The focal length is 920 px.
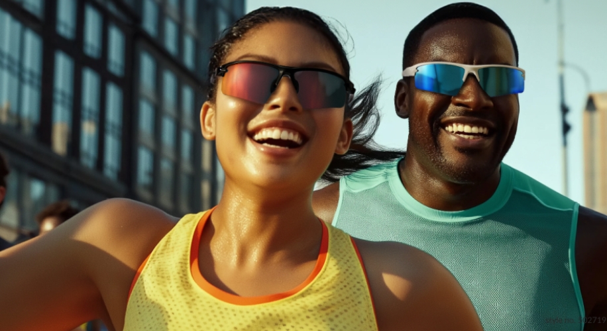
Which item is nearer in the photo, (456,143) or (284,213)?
(284,213)

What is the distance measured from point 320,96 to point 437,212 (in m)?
1.51

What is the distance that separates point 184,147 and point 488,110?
149 ft

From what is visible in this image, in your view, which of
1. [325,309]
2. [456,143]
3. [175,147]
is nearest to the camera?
[325,309]

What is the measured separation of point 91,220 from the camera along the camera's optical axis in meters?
2.31

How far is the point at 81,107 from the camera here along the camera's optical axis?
34.1 metres

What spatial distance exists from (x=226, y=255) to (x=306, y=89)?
46 cm

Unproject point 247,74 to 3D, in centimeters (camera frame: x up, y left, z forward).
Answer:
(23, 14, 228)

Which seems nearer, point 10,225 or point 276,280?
point 276,280

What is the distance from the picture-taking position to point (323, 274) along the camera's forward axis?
2.21 metres

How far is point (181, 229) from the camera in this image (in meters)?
2.30

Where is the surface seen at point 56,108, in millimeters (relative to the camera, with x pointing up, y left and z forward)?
(1959, 8534, 31703)

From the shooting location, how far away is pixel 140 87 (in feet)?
137

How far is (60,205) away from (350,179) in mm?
3597

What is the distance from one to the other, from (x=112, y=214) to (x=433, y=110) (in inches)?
66.2

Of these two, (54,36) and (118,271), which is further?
(54,36)

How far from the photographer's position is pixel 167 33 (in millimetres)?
46062

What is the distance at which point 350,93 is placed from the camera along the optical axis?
249cm

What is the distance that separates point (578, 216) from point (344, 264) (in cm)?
165

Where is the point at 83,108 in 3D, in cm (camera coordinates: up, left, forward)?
(212, 825, 3434)

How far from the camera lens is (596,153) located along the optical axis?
5578 cm

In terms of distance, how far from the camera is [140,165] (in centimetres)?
4088

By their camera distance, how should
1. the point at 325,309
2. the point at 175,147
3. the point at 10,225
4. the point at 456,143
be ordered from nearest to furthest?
1. the point at 325,309
2. the point at 456,143
3. the point at 10,225
4. the point at 175,147
